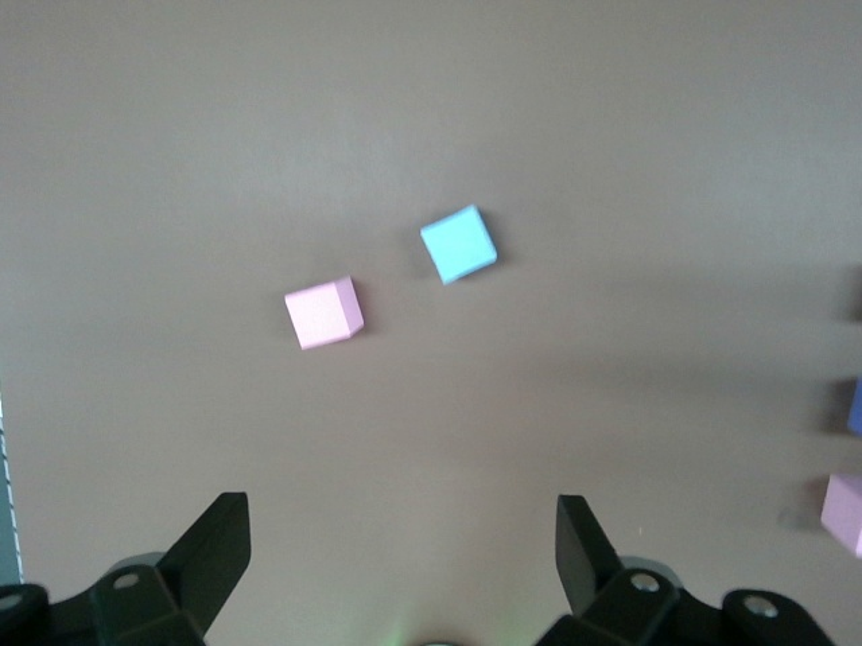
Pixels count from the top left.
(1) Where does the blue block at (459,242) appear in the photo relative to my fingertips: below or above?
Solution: The blue block at (459,242) appears above the fingertips in the photo.
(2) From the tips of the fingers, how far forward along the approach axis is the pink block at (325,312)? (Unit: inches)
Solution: Along the tool axis, the pink block at (325,312) sits beyond the tool tip by 16.3 in.
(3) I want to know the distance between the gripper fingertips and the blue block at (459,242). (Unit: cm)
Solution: The blue block at (459,242) is located 40.2 cm from the end effector's fingertips.
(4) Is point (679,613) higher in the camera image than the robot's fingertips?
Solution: No.
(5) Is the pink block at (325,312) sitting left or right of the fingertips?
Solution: Horizontally, the pink block at (325,312) is offset from the gripper to the left.
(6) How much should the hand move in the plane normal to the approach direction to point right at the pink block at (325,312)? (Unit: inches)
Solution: To center the pink block at (325,312) on the tool axis, the gripper moves 4.4 in left and 1.7 in up.
